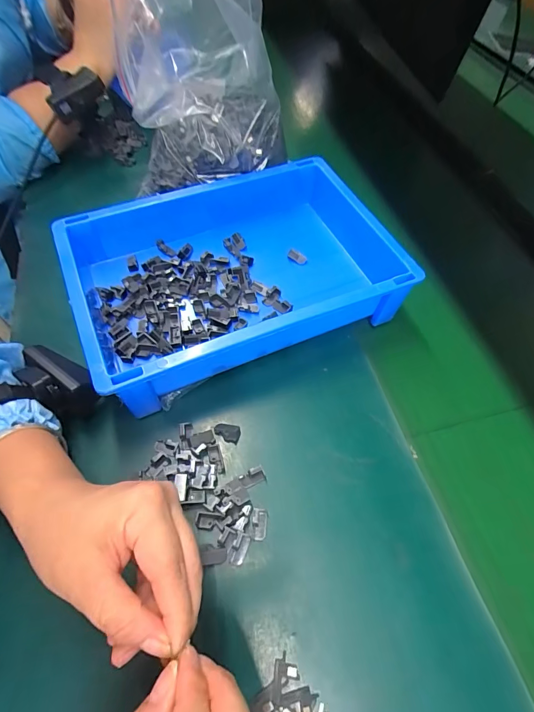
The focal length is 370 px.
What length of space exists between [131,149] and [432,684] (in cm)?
68.7

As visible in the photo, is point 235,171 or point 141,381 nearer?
point 141,381

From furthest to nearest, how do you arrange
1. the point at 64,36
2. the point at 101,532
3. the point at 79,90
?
the point at 64,36 > the point at 79,90 > the point at 101,532

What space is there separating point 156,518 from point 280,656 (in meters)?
0.147

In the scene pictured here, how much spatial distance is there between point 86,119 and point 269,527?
59.2 cm

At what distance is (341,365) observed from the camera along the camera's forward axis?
36.4 centimetres

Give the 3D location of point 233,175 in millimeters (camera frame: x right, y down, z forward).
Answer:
(-38, -202, 412)

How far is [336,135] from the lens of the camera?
107.2 cm

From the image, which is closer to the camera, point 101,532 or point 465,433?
point 101,532

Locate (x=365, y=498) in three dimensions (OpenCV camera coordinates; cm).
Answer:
(8.0, 11.7, 30.1)

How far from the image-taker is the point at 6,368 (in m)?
0.287

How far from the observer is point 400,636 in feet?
0.833

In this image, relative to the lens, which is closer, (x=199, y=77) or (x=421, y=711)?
(x=421, y=711)

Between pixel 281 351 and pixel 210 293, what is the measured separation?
97 mm

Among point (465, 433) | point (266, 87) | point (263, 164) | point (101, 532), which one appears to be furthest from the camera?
point (263, 164)

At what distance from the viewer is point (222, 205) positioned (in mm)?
419

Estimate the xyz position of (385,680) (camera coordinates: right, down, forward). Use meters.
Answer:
(0.077, 0.212, 0.241)

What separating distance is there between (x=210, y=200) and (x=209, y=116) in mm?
84

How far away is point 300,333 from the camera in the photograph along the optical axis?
0.342 meters

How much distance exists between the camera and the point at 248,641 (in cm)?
25.0

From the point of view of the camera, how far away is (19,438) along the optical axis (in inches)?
9.69

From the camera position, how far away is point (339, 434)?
326mm

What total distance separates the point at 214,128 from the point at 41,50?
0.579 m
